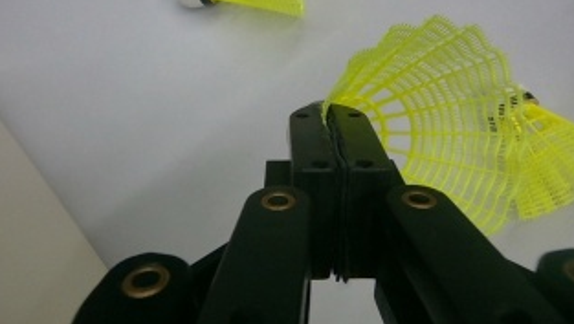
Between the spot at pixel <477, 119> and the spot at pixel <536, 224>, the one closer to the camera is the spot at pixel <477, 119>.
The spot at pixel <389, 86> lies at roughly 17.8 cm from the camera.
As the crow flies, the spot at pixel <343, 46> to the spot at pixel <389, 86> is 9.7 cm.
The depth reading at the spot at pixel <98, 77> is 24.9 cm.
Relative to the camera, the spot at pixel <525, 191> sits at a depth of 22.0 cm.
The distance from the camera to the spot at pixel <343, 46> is 26.4 cm.
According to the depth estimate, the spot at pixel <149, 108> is 24.6 cm from the camera.
